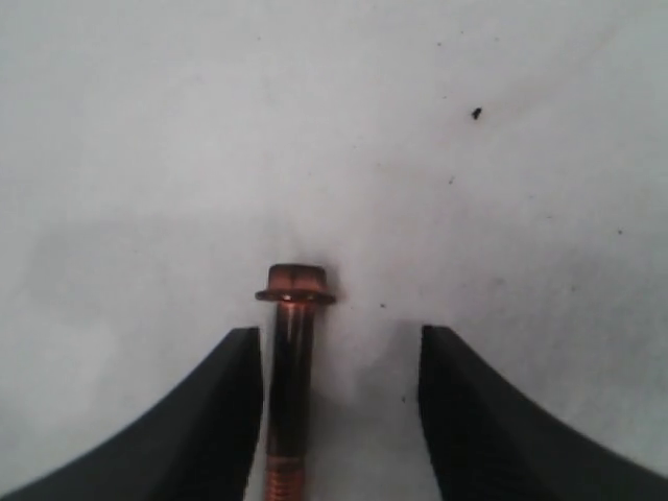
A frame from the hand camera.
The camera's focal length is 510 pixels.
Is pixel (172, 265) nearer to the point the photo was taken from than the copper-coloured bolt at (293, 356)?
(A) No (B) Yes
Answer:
(A)
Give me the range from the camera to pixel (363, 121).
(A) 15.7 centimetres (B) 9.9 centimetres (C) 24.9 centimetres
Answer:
(A)
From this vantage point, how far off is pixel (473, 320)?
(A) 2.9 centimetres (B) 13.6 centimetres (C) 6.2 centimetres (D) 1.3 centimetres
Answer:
(B)
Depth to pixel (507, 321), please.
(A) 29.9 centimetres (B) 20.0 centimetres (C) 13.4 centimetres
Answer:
(C)
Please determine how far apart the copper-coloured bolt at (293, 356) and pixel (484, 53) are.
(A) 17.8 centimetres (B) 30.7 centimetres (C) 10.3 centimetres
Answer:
(C)
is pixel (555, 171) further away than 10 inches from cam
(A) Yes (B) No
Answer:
(B)
